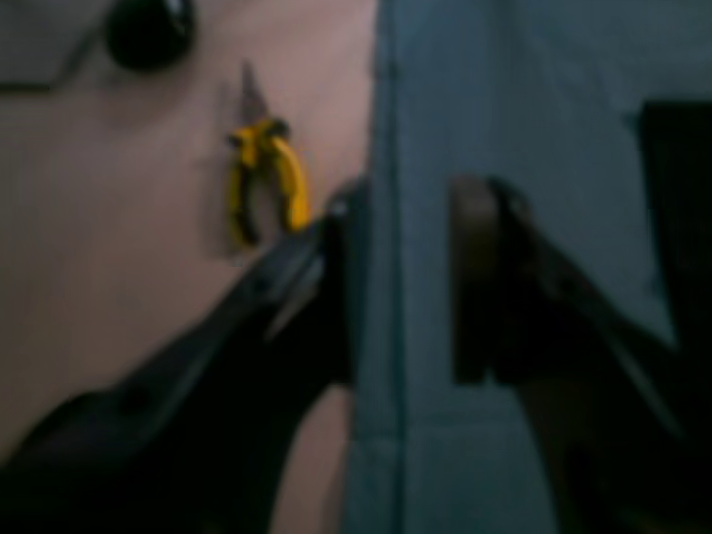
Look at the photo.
I'd like the distance from the camera to the surface at x=529, y=75. Report lengths in cm. Answer: 34.4 centimetres
I'd like the distance from the camera to the surface at x=264, y=18. Report lengths in cm. Answer: 45.3 centimetres
I'd like the distance from the camera to the surface at x=600, y=174. Report lengths in cm. Answer: 29.9 centimetres
I'd like the distance from the camera to the surface at x=165, y=228. Report lengths in cm. Answer: 38.7 centimetres
I'd like the distance from the camera to the surface at x=70, y=296. Report lengths in cm. Answer: 38.8 centimetres
I'd like the distance from the camera to the surface at x=659, y=12. Report lengths in cm. Answer: 33.2 centimetres
How distant is the surface at x=600, y=174 from the surface at x=70, y=296? Report lengths in cm. Answer: 38.2 centimetres
how far away is the surface at x=529, y=75 from the surface at x=264, y=18
Report lengths in cm. Answer: 25.0 centimetres
